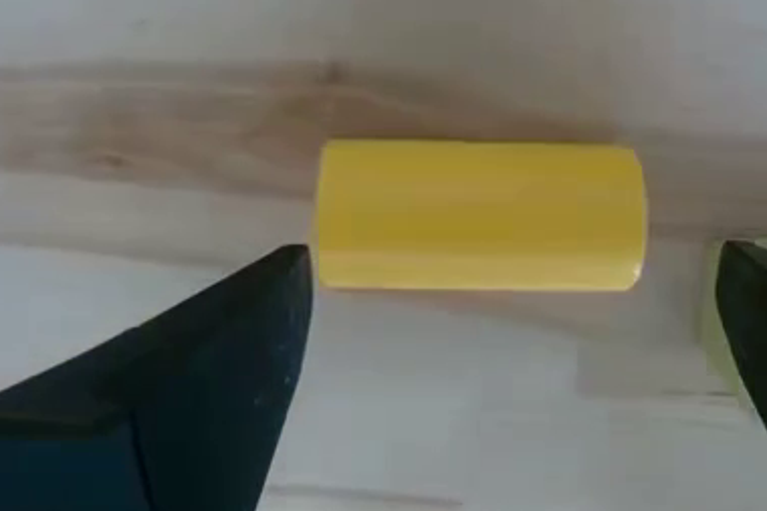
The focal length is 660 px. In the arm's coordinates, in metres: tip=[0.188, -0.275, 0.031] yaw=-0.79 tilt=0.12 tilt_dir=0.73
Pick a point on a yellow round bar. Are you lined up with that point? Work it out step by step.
Yellow round bar: pixel (479, 217)
Where the gripper would land: (513, 255)
Error right in the image ≈ -0.006 m
Error up in the image ≈ 0.007 m
Image right, in the arm's axes = (cos(yaw), sin(yaw)) = (cos(-0.79), sin(-0.79)) = (0.704, -0.710)
Image up, in the arm's axes = (-sin(yaw), cos(yaw)) = (0.710, 0.704)
Move = error right × image right + error up × image up = -0.006 × (0.704, -0.710) + 0.007 × (0.710, 0.704) = (0.001, 0.009) m
New position = tip + move = (0.188, -0.275) + (0.001, 0.009) = (0.189, -0.266) m
Length of the move = √(0.001² + 0.009²) = 0.009 m
Lined up (within 0.02 m)? 0.009 < 0.02, so yes
